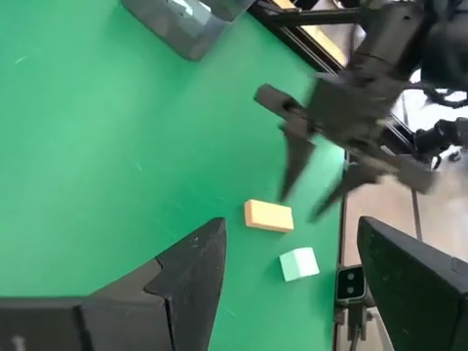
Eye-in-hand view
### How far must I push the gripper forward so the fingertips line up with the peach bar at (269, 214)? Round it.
24 centimeters.

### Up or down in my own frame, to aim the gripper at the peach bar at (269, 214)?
Down.

